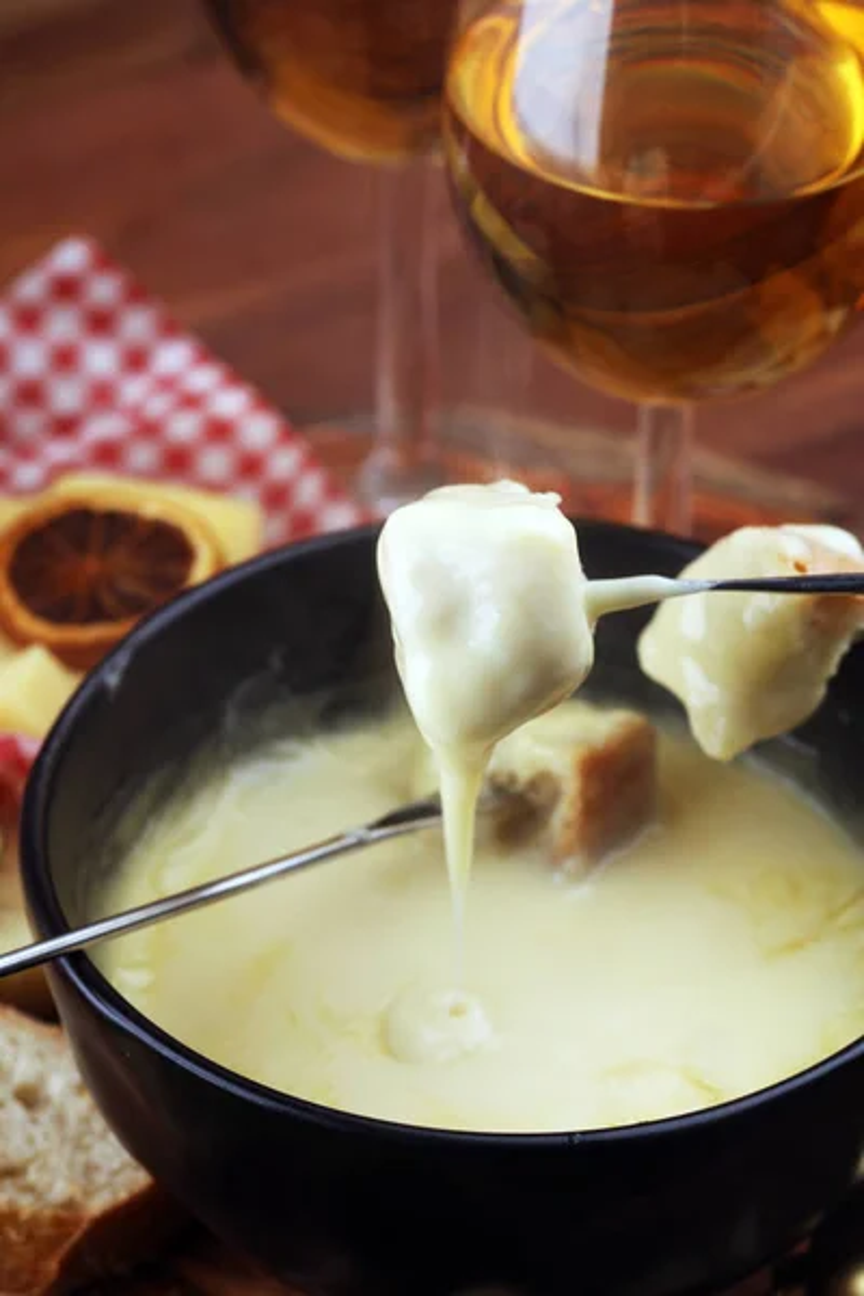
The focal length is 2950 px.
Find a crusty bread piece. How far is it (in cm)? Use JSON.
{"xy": [579, 783], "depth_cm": 48.5}
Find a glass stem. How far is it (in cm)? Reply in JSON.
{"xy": [407, 340], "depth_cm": 66.9}
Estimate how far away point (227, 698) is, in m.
0.52
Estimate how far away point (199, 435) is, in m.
0.67
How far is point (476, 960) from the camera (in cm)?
47.2
